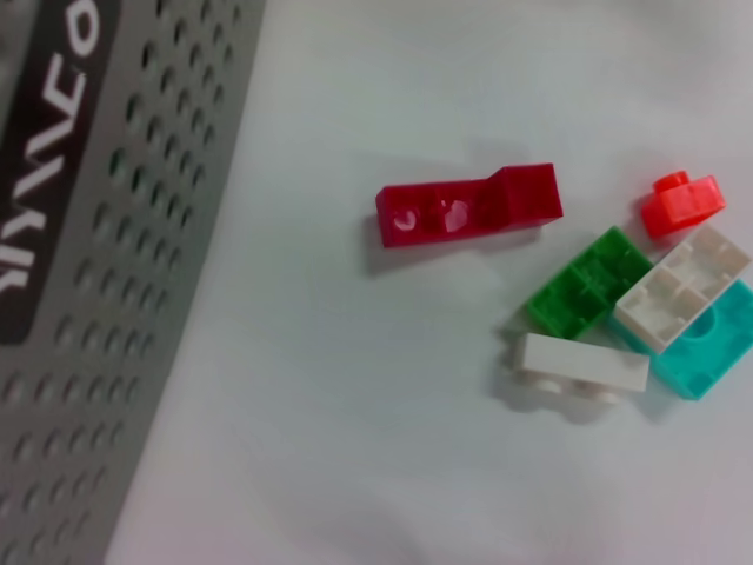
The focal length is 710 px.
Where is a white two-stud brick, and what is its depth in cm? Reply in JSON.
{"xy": [555, 365], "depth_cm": 18.5}
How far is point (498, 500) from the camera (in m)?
0.193
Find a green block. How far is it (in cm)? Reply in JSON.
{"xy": [586, 288], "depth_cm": 19.3}
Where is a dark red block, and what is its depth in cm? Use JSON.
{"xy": [432, 212], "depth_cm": 19.9}
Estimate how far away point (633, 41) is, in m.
0.210
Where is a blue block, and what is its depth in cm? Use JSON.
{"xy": [718, 340], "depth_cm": 19.0}
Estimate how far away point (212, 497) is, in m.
0.195
